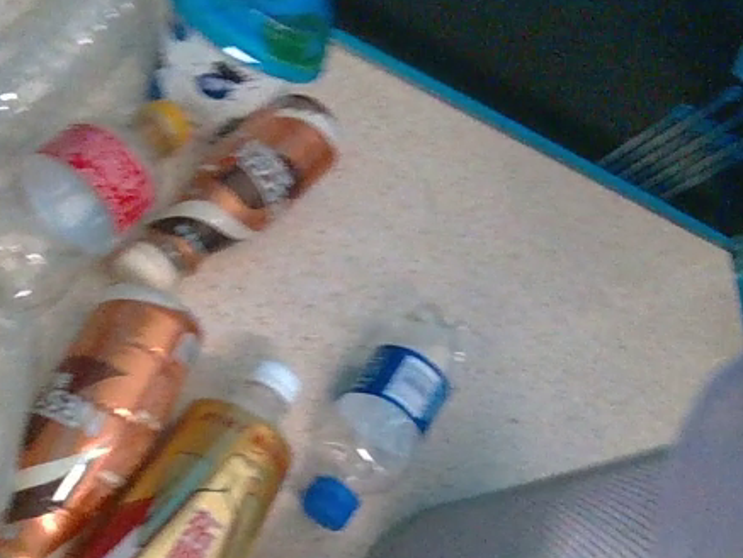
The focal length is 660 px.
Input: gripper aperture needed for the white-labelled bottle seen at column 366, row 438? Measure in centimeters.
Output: 5 centimeters
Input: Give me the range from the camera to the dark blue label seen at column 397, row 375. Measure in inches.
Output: 16 inches
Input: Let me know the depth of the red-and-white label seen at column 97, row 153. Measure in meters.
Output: 0.33 meters
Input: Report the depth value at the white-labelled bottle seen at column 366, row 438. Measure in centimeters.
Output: 39 centimeters
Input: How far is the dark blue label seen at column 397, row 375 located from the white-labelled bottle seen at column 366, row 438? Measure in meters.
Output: 0.04 meters
